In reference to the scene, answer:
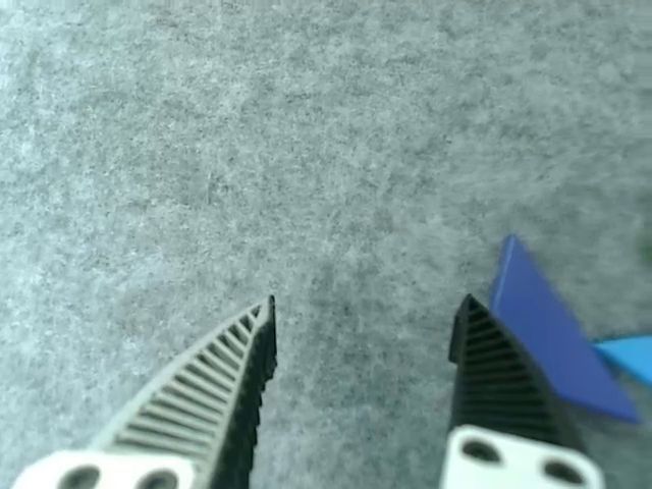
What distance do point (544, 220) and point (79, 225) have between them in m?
0.163

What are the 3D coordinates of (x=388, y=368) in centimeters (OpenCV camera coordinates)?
(2.2, 3.8, 14.4)

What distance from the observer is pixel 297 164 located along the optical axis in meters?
0.165

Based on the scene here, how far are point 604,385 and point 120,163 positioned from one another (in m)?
0.175

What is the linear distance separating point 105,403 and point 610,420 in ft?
0.512

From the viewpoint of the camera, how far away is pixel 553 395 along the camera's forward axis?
0.090 m

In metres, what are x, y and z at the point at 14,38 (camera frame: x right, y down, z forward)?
(-0.128, -0.089, 0.195)

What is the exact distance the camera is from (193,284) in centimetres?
15.8

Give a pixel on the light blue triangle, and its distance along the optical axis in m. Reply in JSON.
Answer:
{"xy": [627, 357], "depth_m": 0.128}

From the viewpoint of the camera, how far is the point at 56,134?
0.184 metres

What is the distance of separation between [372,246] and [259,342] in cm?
6.1

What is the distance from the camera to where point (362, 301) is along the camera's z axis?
0.150 meters

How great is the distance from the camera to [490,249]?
15.1 centimetres

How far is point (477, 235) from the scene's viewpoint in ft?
0.499

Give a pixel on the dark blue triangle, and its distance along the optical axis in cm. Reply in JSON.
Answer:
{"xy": [550, 347], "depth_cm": 13.0}

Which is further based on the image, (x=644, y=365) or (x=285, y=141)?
(x=285, y=141)

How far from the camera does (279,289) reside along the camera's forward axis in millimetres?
154
